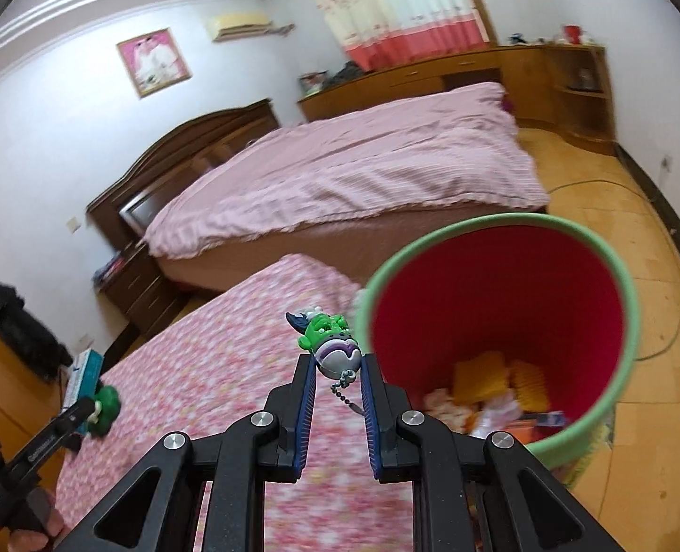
Q1. Would you say the spot at pixel (211, 281) is behind the spot at pixel (306, 57), depth-wise, from the camera's view?
A1. No.

Q2. Let me know whether the spot at pixel (361, 54) is farther from the camera than 3.8 m.
A2. No.

Q3. At what distance from the camera does the spot at pixel (272, 105) appear, in m?
A3. About 2.75 m from the camera.

Q4. Give the depth of the spot at pixel (459, 308) relative to the camera. Give it in m.
A4. 0.34 m, roughly.

Q5. depth from camera for the spot at pixel (422, 159)
Give it in m.
A5. I'd say 0.66 m.

Q6. distance camera the spot at pixel (364, 219)
Give it in m.
A6. 0.70 m or so.

